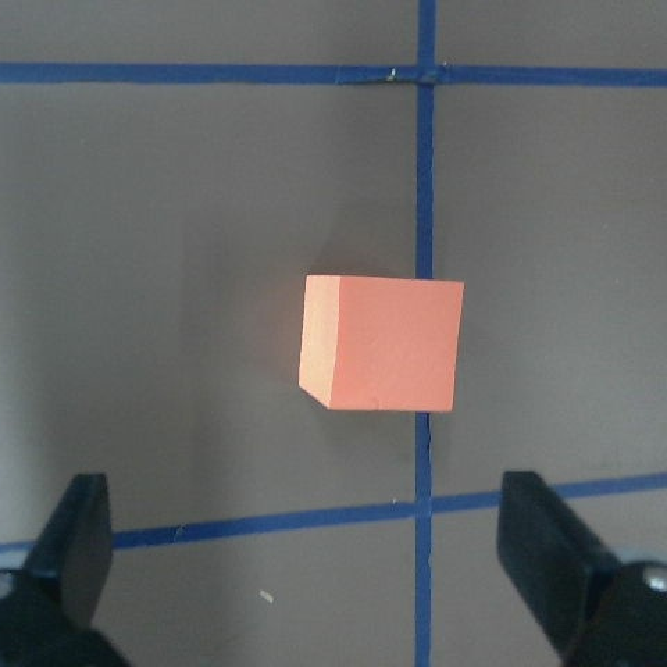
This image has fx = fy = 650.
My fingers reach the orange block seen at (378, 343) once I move 1.6 in right, 0.1 in up and 5.7 in forward.
